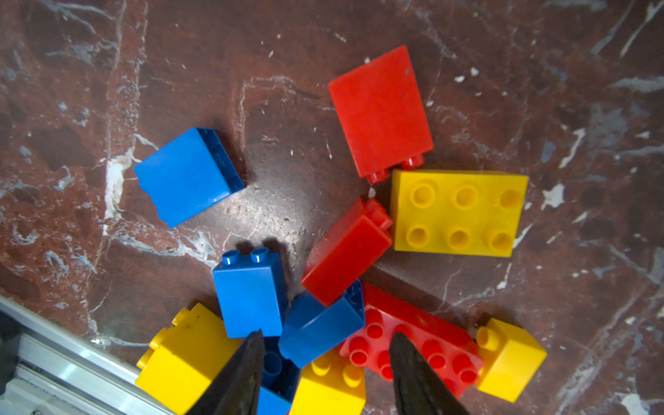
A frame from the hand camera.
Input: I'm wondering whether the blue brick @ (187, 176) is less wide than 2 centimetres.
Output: no
